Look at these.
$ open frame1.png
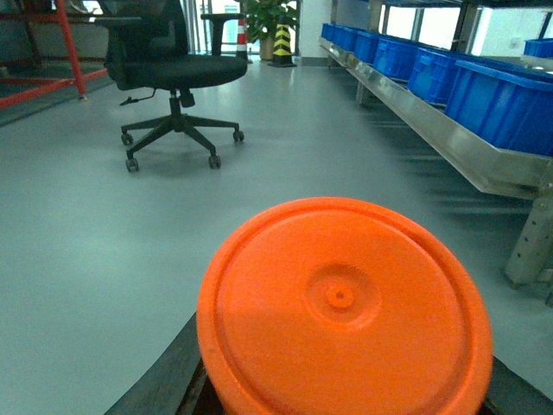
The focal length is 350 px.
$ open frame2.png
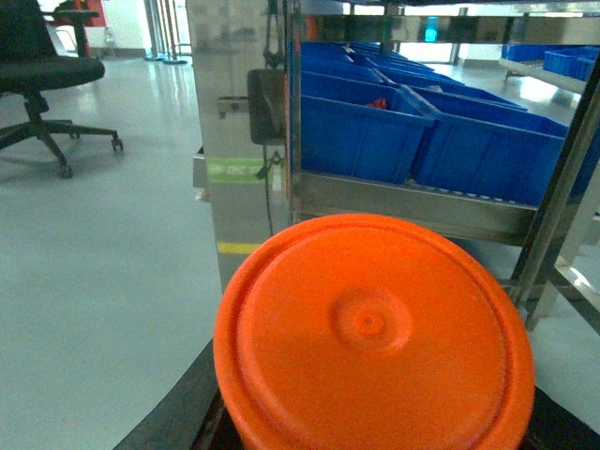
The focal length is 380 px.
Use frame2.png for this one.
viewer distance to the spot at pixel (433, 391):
0.062 m
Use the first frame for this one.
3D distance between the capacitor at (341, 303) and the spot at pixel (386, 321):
0.009 m
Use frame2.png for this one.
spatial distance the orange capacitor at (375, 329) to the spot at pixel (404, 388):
0.011 m
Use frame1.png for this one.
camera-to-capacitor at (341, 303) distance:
0.063 m
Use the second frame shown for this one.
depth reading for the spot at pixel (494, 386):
0.062 m
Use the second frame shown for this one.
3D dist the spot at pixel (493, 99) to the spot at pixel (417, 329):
1.584 m
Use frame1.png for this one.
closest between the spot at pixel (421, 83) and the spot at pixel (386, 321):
the spot at pixel (386, 321)
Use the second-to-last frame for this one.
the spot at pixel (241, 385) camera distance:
0.059 m
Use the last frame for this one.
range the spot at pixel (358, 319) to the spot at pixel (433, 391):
0.017 m
